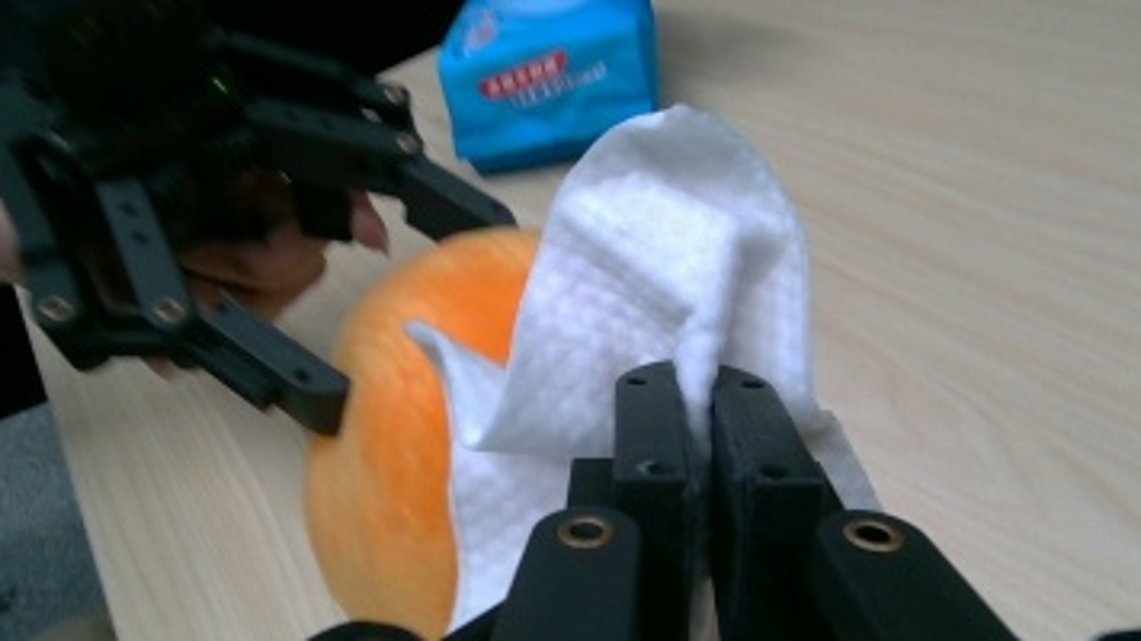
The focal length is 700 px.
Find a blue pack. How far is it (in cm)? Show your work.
Position in the image: (549, 43)
Endpoints: (440, 78), (655, 78)
Span in pixels = 655 - 440 = 215 px
Physical span ≈ 11.1 cm
Depth = focal length * physical span / span in pixels = 700 * 11.1 / 215 = 36.1 cm
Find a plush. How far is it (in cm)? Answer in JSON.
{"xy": [379, 520], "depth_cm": 13.6}
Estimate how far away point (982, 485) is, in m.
0.21
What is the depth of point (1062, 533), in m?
0.20
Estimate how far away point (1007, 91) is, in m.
0.36
